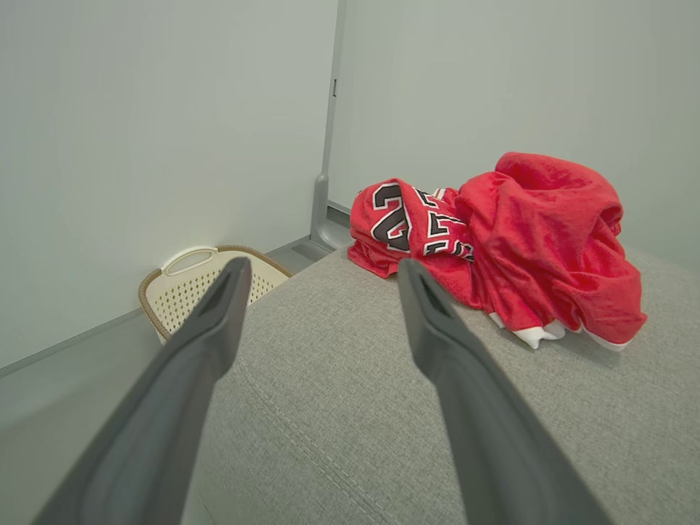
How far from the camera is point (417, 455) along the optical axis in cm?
22.8

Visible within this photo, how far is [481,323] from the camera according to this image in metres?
0.31

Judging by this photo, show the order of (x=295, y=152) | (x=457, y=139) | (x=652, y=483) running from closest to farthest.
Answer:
1. (x=652, y=483)
2. (x=295, y=152)
3. (x=457, y=139)

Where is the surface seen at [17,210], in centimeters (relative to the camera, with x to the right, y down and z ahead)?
(-43.6, -6.8, 41.4)

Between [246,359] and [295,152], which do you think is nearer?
[246,359]

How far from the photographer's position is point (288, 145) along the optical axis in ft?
2.46

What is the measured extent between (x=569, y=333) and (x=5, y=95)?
0.63 metres

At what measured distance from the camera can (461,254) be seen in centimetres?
32.8

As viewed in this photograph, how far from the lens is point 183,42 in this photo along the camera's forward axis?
48.9 cm

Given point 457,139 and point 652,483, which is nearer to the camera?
point 652,483

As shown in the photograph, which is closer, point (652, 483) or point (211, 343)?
point (211, 343)

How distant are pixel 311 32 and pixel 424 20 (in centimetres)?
29.1

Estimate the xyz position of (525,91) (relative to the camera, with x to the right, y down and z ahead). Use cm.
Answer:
(35.9, -35.2, 74.9)

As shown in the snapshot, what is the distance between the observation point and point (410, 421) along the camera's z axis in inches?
9.51

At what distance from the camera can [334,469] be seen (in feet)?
0.75

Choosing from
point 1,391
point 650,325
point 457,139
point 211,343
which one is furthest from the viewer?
point 457,139

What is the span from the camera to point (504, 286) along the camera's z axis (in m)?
0.30

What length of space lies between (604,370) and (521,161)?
202 millimetres

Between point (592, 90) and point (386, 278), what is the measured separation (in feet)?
2.08

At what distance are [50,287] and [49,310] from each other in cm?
4.0

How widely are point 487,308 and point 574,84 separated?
62.4 cm

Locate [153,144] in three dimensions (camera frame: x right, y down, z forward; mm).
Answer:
(-306, -186, 520)

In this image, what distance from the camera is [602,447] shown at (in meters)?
0.23
